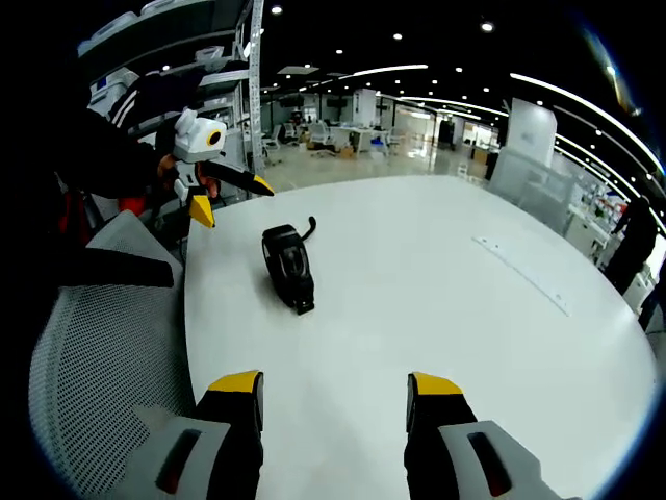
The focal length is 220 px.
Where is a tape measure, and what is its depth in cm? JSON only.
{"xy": [288, 266], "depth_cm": 27.0}
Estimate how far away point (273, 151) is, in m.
4.486
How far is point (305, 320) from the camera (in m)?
0.262
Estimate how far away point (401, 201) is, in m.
0.559
